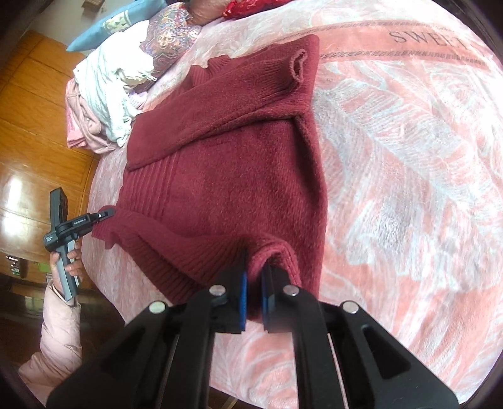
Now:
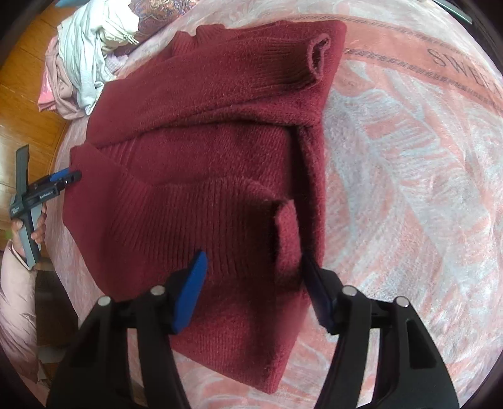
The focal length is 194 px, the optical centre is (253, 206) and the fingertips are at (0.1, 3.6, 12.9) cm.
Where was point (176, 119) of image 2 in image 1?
[209, 130]
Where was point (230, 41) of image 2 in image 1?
[237, 68]
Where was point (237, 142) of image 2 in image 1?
[257, 136]
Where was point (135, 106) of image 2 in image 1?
[171, 128]
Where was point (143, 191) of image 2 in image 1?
[190, 188]
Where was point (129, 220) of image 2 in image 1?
[179, 213]
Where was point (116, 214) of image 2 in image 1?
[167, 211]
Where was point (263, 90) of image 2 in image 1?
[268, 98]
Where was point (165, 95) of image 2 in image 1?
[196, 115]
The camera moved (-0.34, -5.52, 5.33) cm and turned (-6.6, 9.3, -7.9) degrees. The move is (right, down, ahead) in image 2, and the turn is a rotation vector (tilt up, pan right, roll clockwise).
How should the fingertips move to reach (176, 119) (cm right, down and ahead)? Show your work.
Same point in image 1: (209, 130)
Lens distortion: too large to triangulate
Depth ~ 17.2 cm
Right of the camera ~ -7.9 cm
Down from the camera ~ -8.9 cm
Offset = (right, down, depth) - fingertips = (-7.9, -8.9, 17.2) - (0.1, 3.6, 12.9) = (-8.0, -12.5, 4.3) cm
If I closed now, would that point be between the fingertips? no
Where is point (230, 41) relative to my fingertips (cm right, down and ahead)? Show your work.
Same point in image 1: (237, 68)
Lens distortion: too large to triangulate
Depth ~ 17.0 cm
Right of the camera ~ -2.8 cm
Down from the camera ~ -20.1 cm
Offset = (right, down, depth) - fingertips = (-2.8, -20.1, 17.0) - (0.1, 3.6, 12.9) = (-2.9, -23.7, 4.1) cm
If I closed now, would that point be between the fingertips? no
